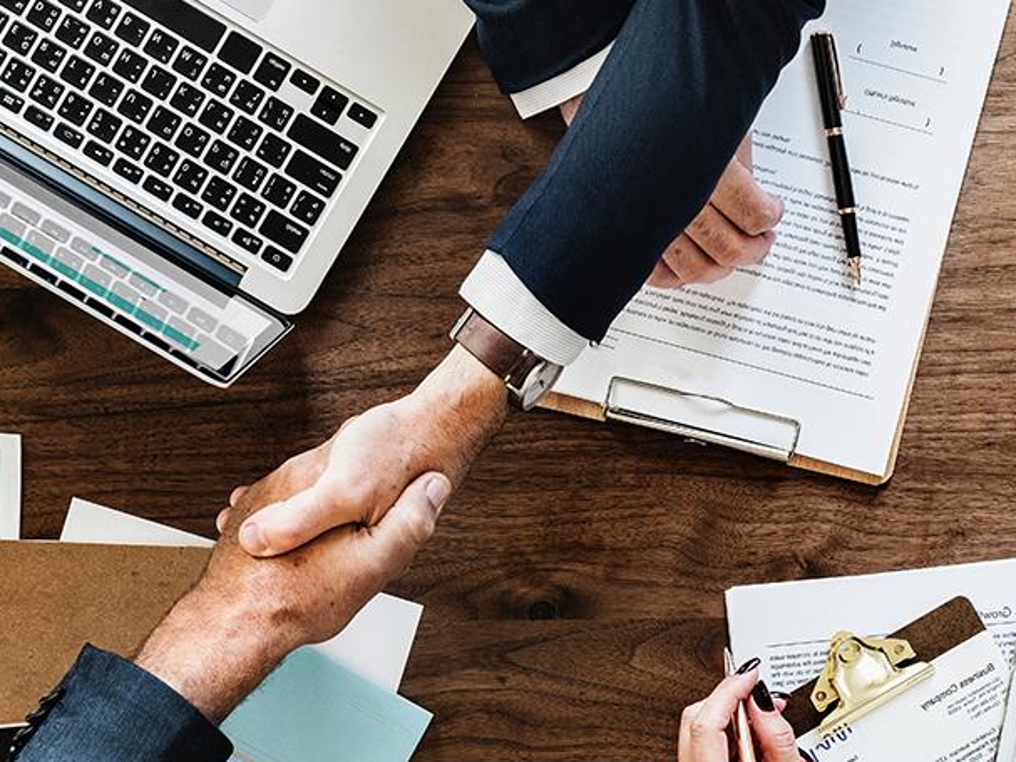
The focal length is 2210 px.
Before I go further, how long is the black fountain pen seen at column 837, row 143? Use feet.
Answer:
roughly 0.5 feet
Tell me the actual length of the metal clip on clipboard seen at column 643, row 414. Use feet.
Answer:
roughly 0.4 feet
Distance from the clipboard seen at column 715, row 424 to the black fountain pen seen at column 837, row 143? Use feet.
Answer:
roughly 0.6 feet
